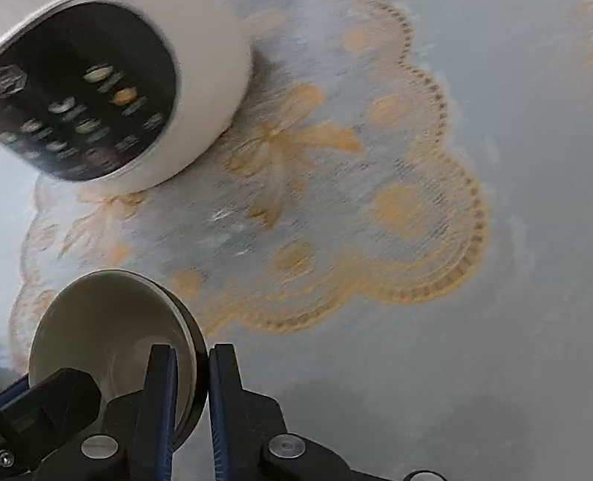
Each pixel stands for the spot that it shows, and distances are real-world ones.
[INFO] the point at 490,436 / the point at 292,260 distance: 117 millimetres
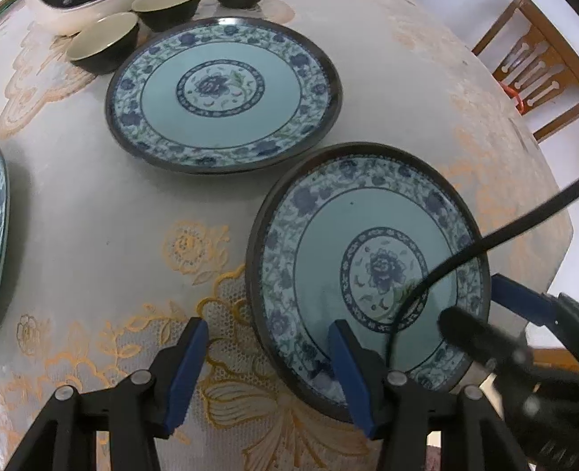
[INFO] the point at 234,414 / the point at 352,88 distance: 221 millimetres
